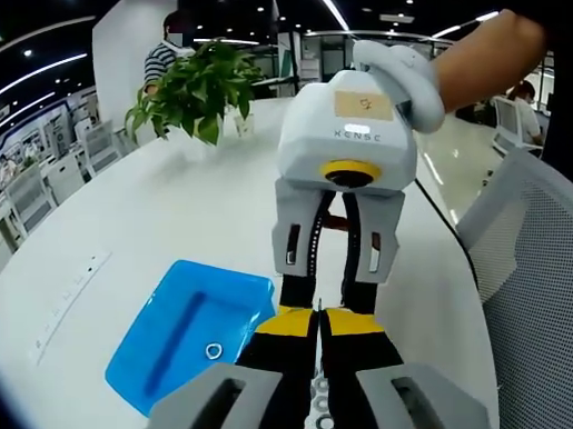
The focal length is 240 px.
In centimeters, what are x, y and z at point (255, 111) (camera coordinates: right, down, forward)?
(-18.7, -57.0, 122.3)

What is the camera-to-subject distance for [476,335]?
6.29 inches

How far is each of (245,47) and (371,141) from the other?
19.889 ft

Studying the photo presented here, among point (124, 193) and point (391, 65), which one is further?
point (124, 193)

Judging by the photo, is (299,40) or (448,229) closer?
(448,229)

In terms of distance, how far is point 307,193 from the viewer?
0.15 metres

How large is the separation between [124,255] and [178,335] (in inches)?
8.50

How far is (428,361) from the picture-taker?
0.521ft

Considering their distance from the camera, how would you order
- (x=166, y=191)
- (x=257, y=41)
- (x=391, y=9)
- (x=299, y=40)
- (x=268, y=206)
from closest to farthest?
(x=268, y=206), (x=166, y=191), (x=391, y=9), (x=257, y=41), (x=299, y=40)

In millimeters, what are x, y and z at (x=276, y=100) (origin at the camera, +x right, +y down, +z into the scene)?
(-89, -799, 1523)

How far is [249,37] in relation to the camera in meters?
4.25

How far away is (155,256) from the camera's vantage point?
1.095ft

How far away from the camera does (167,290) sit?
222 millimetres

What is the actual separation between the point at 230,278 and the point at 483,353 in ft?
0.89

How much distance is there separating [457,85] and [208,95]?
511mm

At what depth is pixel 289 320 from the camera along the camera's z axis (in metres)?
0.10

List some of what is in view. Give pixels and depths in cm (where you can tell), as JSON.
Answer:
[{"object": "mesh chair", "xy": [557, 291]}, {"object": "container", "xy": [178, 325], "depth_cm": 22.5}]

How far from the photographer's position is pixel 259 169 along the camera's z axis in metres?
0.55
